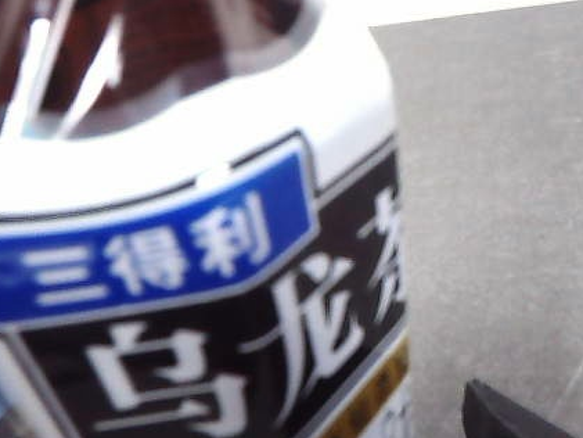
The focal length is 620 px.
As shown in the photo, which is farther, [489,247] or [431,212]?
[431,212]

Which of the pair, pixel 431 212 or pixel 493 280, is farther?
pixel 431 212

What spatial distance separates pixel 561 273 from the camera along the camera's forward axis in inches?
10.95

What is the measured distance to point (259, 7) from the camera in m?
0.07

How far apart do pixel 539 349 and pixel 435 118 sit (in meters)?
0.21

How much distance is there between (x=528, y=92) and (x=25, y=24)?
413 millimetres

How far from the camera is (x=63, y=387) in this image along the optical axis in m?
0.06

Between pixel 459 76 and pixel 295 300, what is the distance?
17.16 inches

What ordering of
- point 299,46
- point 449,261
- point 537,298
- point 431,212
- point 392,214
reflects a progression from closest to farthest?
point 299,46 < point 392,214 < point 537,298 < point 449,261 < point 431,212

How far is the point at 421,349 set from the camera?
25.3 cm

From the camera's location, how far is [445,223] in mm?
323

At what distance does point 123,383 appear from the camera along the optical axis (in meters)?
0.06

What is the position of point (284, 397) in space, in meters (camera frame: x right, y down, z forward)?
(-0.001, 0.019, 0.066)

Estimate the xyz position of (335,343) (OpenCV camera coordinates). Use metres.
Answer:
(0.005, 0.014, 0.069)

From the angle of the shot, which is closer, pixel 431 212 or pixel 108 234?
pixel 108 234

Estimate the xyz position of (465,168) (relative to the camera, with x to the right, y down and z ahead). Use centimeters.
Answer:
(9.9, -2.9, 36.3)

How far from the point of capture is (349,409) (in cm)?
7.5

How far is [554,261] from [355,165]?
0.798ft

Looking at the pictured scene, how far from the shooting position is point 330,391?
7.1 centimetres

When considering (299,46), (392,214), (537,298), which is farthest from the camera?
(537,298)

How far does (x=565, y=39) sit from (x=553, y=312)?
0.30 metres

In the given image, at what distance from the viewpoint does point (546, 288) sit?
0.889 ft
